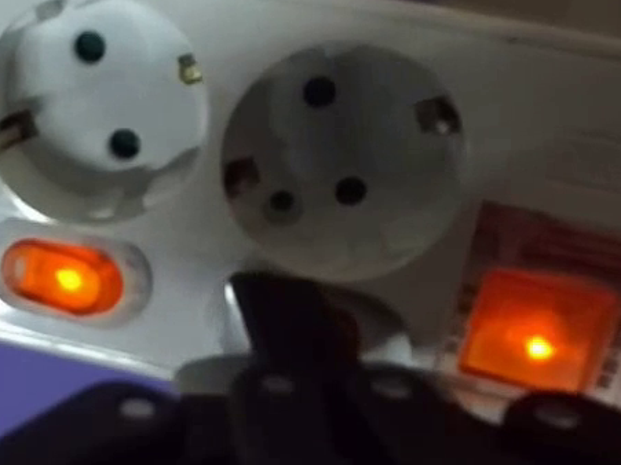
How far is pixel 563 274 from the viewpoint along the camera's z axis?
0.18m

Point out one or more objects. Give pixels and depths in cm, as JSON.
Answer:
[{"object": "glowing square switch", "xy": [540, 334], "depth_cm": 18.2}]

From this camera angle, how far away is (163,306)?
17.9cm

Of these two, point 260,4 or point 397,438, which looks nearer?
point 397,438

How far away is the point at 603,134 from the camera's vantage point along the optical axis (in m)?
0.17

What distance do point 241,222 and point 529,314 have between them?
0.165ft

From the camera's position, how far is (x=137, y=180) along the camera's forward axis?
18.3 centimetres

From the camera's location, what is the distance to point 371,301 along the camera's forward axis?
0.18 metres

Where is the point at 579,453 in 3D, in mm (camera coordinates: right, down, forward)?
(29, 25, 123)

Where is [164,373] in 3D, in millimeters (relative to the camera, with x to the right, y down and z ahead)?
(-27, 26, 183)

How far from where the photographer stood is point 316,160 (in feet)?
0.62

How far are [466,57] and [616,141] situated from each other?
2.7 centimetres

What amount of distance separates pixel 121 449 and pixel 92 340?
0.07 m

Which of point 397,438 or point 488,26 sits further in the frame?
point 488,26

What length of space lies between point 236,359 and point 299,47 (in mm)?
51

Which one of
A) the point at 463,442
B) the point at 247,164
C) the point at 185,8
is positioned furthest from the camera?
the point at 247,164

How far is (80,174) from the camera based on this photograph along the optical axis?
0.600 ft

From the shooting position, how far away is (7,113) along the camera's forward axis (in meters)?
0.17
